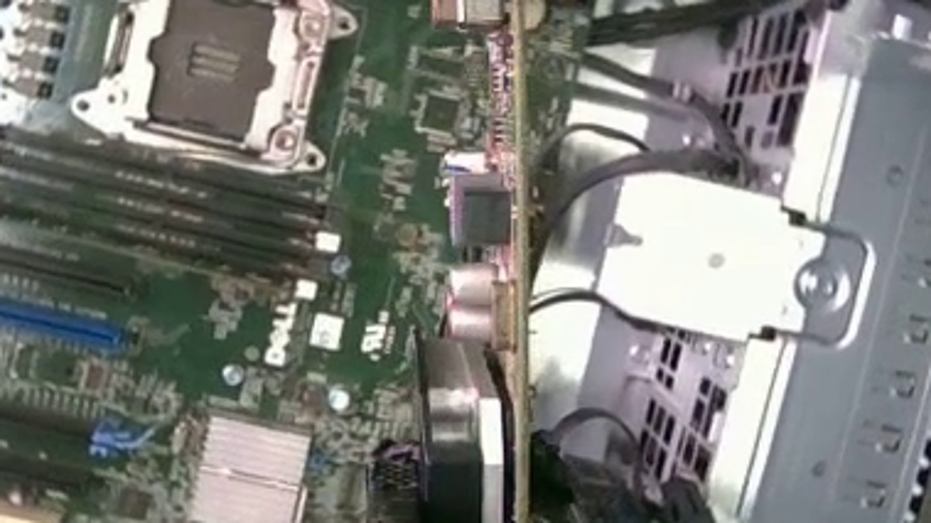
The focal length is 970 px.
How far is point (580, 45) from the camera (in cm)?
39.2
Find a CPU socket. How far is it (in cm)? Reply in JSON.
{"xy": [214, 50], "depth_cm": 38.4}
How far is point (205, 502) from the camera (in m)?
0.385
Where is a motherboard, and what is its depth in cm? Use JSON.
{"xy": [143, 136], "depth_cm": 38.5}
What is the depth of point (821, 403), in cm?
32.0
